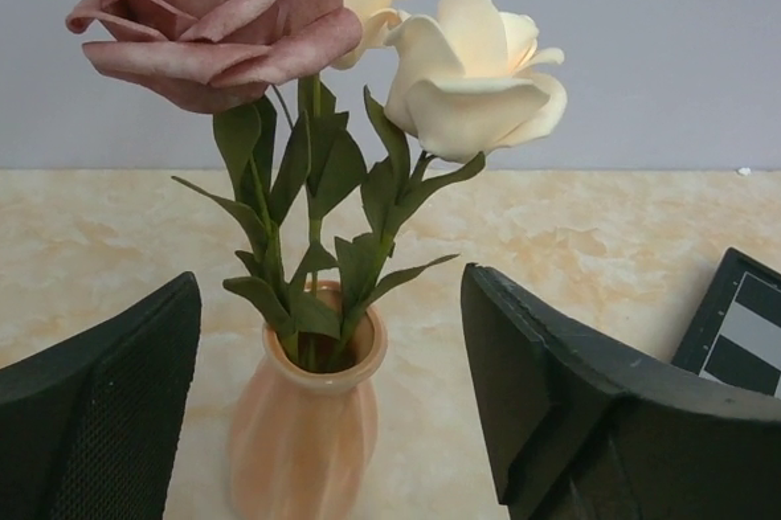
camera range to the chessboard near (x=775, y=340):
339 millimeters.
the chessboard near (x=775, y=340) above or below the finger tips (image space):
Below.
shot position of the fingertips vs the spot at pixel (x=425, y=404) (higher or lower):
Higher.
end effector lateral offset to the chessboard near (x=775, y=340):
262 millimeters to the right.
